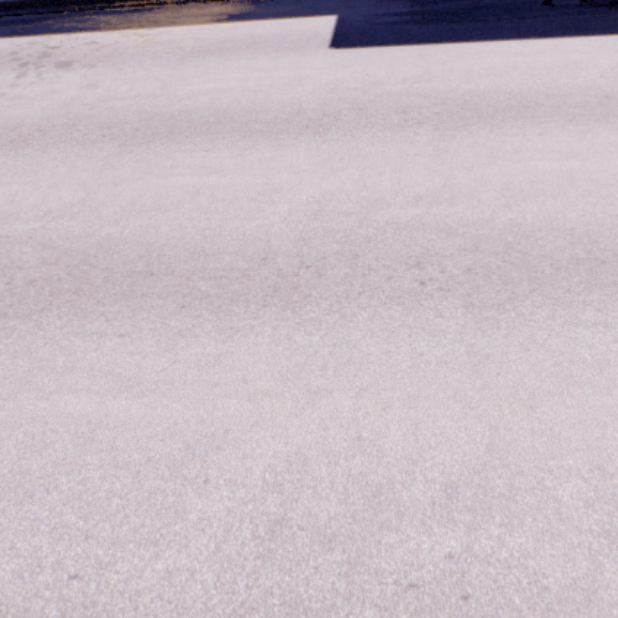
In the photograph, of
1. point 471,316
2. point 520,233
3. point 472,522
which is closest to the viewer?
point 472,522

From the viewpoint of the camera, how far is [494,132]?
6.94 m

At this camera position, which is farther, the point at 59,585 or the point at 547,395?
the point at 547,395

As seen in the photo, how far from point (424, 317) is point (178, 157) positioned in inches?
193

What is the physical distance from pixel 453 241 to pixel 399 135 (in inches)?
105

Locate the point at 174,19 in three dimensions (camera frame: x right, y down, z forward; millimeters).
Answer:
(-3313, -7248, 12622)

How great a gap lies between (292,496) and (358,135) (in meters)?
5.69

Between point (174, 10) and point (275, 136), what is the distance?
8108 millimetres

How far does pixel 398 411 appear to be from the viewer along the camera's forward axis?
12.7 feet

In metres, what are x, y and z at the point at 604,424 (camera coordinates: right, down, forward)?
(2.39, 0.93, 3.53)

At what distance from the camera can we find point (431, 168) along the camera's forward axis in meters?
6.45

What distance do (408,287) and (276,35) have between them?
28.3 ft

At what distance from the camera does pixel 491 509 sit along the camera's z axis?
321 centimetres

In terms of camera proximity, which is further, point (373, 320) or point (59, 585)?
point (373, 320)

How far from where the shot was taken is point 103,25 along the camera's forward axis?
1287 cm

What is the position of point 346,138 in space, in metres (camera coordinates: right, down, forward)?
(0.62, -2.60, 7.33)

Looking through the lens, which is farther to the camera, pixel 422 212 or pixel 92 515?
pixel 422 212

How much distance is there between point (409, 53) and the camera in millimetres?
9446

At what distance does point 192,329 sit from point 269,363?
98cm

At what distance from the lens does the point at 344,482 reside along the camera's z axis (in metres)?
3.51

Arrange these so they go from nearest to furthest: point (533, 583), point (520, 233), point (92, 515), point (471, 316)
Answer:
point (533, 583), point (92, 515), point (471, 316), point (520, 233)

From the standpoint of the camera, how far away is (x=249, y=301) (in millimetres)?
5063

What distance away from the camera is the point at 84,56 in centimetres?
1131
